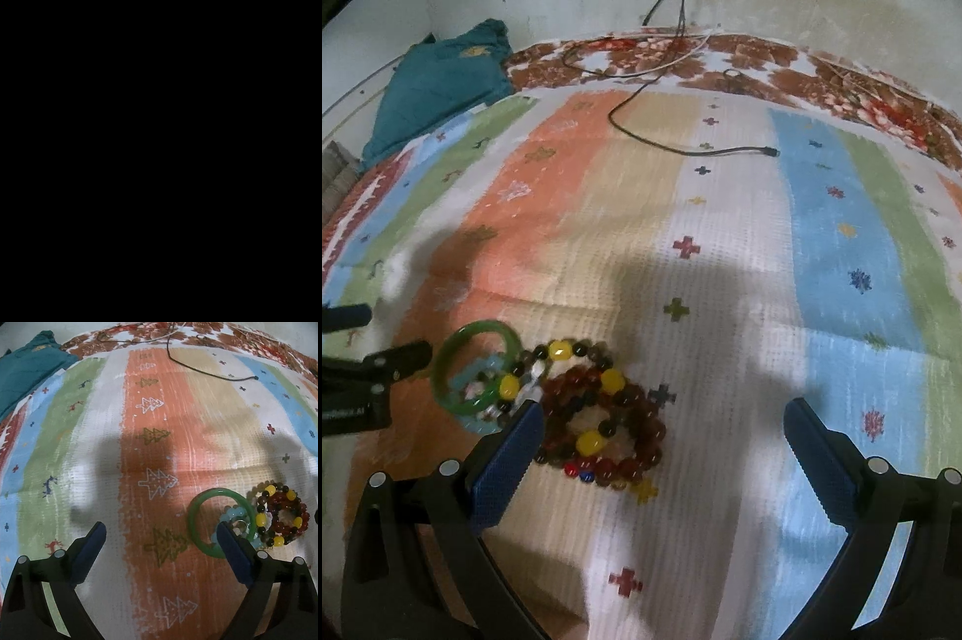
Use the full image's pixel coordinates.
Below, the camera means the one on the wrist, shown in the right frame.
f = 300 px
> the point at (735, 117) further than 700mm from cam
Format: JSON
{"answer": false}
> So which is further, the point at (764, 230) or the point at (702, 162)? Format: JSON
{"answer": "point at (702, 162)"}
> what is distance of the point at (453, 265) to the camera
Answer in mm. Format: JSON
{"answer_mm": 230}
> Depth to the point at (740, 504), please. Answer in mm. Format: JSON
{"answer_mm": 134}
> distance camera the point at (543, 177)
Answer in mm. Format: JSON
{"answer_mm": 280}
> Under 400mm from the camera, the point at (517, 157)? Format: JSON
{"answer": true}
